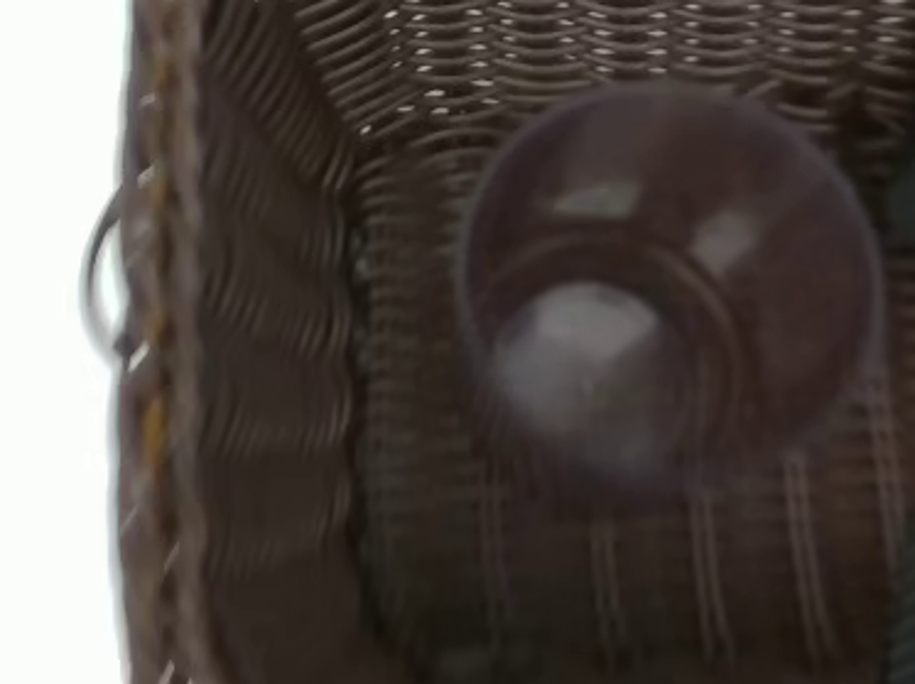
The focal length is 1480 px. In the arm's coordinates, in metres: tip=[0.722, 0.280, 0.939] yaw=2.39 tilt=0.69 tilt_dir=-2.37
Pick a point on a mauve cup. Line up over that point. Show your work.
Mauve cup: pixel (668, 268)
Where the gripper would land: (354, 602)
Error right in the picture ~ 0.068 m
Error up in the picture ~ 0.068 m
Picture right, in the arm's axes = (cos(yaw), sin(yaw)) = (cos(2.39), sin(2.39)) = (-0.731, 0.683)
Picture up, in the arm's axes = (-sin(yaw), cos(yaw)) = (-0.683, -0.731)
Move = error right * picture right + error up * picture up = 0.068 * (-0.731, 0.683) + 0.068 * (-0.683, -0.731) = (-0.096, -0.003) m
New position = tip + move = (0.722, 0.280) + (-0.096, -0.003) = (0.626, 0.277) m
Distance to move = sqrt((-0.096)**2 + (-0.003)**2) = 0.096 m
Already lined up (within 0.02 m)? 0.096 >= 0.02, so no
